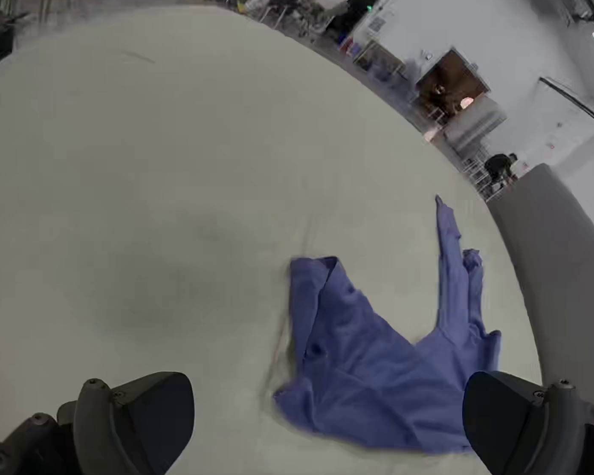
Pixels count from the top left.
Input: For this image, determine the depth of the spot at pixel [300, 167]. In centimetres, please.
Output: Approx. 33.6 centimeters
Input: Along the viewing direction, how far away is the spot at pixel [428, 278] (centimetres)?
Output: Approx. 35.7 centimeters
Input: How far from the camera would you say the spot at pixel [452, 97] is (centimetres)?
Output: Approx. 542.7 centimeters
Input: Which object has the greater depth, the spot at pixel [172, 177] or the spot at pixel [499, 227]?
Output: The spot at pixel [499, 227]
